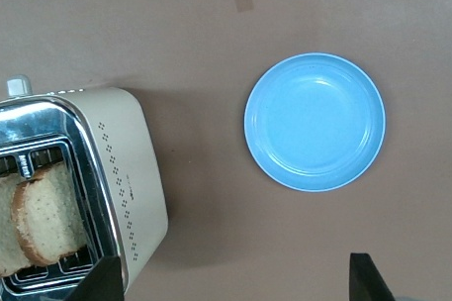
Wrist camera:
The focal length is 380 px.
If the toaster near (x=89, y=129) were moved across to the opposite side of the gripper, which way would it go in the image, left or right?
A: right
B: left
A: right
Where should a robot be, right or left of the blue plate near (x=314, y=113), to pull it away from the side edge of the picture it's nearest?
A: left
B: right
A: left
